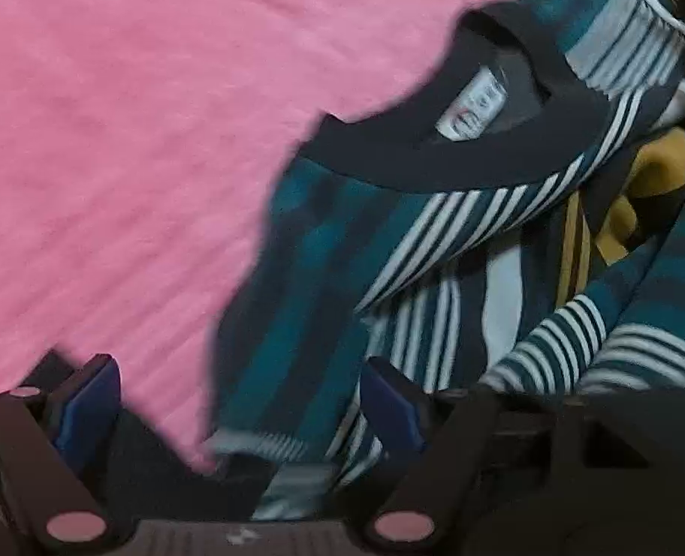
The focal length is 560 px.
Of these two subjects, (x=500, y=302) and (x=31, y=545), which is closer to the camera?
(x=31, y=545)

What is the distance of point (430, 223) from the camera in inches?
8.25

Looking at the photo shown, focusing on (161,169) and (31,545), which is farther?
(161,169)

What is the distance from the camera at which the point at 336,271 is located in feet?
0.68

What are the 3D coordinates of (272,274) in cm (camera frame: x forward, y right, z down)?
(20.7, -2.6, -0.1)

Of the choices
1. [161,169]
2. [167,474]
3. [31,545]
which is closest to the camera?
[31,545]

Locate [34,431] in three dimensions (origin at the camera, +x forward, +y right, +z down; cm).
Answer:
(8.0, -5.0, 2.7)

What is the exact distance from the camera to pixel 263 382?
0.625ft

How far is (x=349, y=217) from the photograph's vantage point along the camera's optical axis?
0.703 ft

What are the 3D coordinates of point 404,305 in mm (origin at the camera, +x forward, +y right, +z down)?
(213, 24, 10)

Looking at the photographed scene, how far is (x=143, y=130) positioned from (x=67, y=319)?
88 millimetres

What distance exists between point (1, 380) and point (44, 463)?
132 millimetres

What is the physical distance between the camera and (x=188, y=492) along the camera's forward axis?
0.17m

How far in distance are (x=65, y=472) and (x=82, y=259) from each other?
5.72 inches

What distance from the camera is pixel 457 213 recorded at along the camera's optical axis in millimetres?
211

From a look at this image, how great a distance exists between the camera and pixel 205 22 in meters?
0.25

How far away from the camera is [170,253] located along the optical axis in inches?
8.12

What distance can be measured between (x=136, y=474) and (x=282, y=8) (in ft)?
0.75

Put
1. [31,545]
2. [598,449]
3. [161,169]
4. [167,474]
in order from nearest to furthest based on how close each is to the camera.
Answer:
[31,545] → [598,449] → [167,474] → [161,169]

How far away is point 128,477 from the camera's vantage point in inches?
6.68

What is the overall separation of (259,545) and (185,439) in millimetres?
132

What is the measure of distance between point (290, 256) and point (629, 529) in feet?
0.54

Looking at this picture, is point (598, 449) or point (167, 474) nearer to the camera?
point (598, 449)
